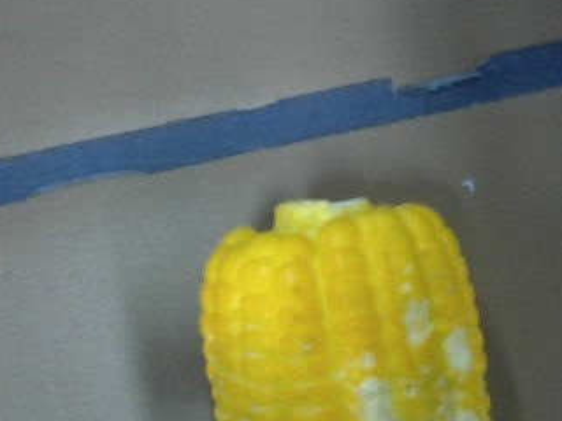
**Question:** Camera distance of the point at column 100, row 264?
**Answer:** About 18.2 centimeters.

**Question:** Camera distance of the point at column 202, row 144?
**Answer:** About 17.9 centimeters.

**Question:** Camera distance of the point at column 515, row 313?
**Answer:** About 17.4 centimeters.

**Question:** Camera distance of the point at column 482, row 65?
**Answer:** About 17.3 centimeters.

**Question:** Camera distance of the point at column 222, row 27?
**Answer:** About 17.8 centimeters.

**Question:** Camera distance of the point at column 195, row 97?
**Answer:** About 17.9 centimeters.

